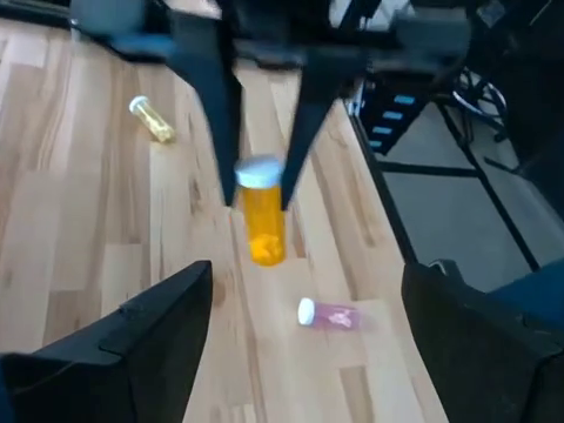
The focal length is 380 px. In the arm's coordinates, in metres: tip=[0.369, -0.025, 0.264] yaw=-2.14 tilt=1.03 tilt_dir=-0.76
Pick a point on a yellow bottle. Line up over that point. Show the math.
Yellow bottle: at (141, 109)
Going straight down, the gripper lands: below the picture
Error right in the picture ≈ -0.116 m
Error up in the picture ≈ 0.340 m
Picture right, in the arm's axes = (cos(yaw), sin(yaw)) = (cos(-2.14), sin(-2.14)) = (-0.539, -0.842)
Picture up, in the arm's axes = (-sin(yaw), cos(yaw)) = (0.842, -0.539)
Move = error right × picture right + error up × picture up = -0.116 × (-0.539, -0.842) + 0.340 × (0.842, -0.539) = (0.349, -0.086) m
Target = tip + move = (0.369, -0.025) + (0.349, -0.086) = (0.718, -0.111) m
Length of the move = √(0.349² + (-0.086)²) = 0.359 m
Lined up already (within 0.02 m)? 0.359 ≥ 0.02, so no
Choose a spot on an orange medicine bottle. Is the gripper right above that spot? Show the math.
Orange medicine bottle: at (259, 169)
Going straight down, the gripper lands: below the picture
Error right in the picture ≈ -0.005 m
Error up in the picture ≈ 0.098 m
Picture right, in the arm's axes = (cos(yaw), sin(yaw)) = (cos(-2.14), sin(-2.14)) = (-0.539, -0.842)
Picture up, in the arm's axes = (-sin(yaw), cos(yaw)) = (0.842, -0.539)
Move = error right × picture right + error up × picture up = -0.005 × (-0.539, -0.842) + 0.098 × (0.842, -0.539) = (0.085, -0.049) m
Target = tip + move = (0.369, -0.025) + (0.085, -0.049) = (0.454, -0.074) m
Length of the move = √(0.085² + (-0.049)²) = 0.098 m
Lined up (within 0.02 m)? 0.098 ≥ 0.02, so no
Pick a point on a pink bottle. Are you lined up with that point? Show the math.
Pink bottle: at (331, 316)
Going straight down, the gripper lands: below the picture
Error right in the picture ≈ 0.135 m
Error up in the picture ≈ 0.115 m
Picture right, in the arm's axes = (cos(yaw), sin(yaw)) = (cos(-2.14), sin(-2.14)) = (-0.539, -0.842)
Picture up, in the arm's axes = (-sin(yaw), cos(yaw)) = (0.842, -0.539)
Move = error right × picture right + error up × picture up = 0.135 × (-0.539, -0.842) + 0.115 × (0.842, -0.539) = (0.024, -0.176) m
Target = tip + move = (0.369, -0.025) + (0.024, -0.176) = (0.393, -0.201) m
Length of the move = √(0.024² + (-0.176)²) = 0.178 m
Lined up (within 0.02 m)? 0.178 ≥ 0.02, so no
